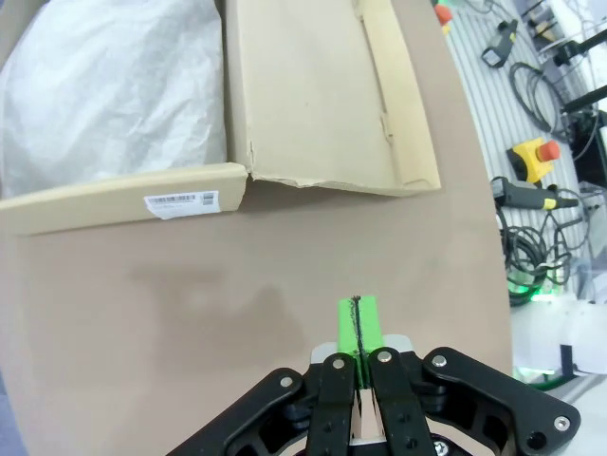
In this picture, how far from the camera is the surface at (41, 247)?
Answer: roughly 24.6 cm
What distance separates the surface at (556, 391) from the camera?
Answer: roughly 41.1 cm
Along the viewing direction, how far away is the surface at (180, 320)?
Answer: roughly 27.7 cm
Do you think the surface at (339, 102) or the surface at (445, 200) is closer to the camera?
Answer: the surface at (339, 102)
Is the surface at (249, 289) more distant from the camera than 14 cm? (yes/no)
Answer: yes
Let me know whether the surface at (20, 335) is farther from the camera than 18 cm. (yes/no)
Answer: yes
